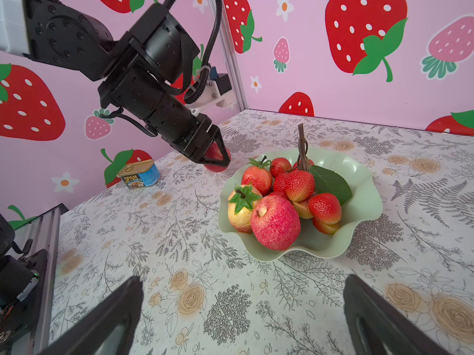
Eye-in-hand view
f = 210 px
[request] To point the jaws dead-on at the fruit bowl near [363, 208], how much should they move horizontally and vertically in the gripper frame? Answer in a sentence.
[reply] The gripper should go 6.1 inches to the right and 2.7 inches down.
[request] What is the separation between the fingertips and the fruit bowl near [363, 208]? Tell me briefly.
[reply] 8.8 inches from the fingertips.
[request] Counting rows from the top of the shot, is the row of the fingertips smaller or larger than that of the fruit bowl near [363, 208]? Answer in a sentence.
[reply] The row number is larger for the fingertips.
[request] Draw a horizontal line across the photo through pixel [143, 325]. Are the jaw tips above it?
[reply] Yes.
